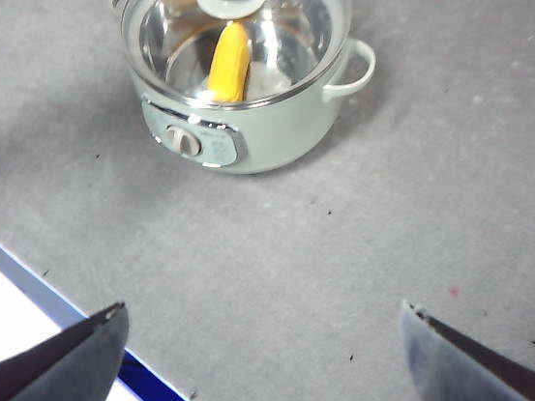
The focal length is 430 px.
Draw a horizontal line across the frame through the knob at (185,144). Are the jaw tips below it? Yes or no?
Yes.

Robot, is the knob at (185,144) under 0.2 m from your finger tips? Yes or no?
No.

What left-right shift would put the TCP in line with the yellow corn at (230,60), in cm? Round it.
5 cm to the left.

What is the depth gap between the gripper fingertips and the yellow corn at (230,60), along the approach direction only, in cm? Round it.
~43 cm.

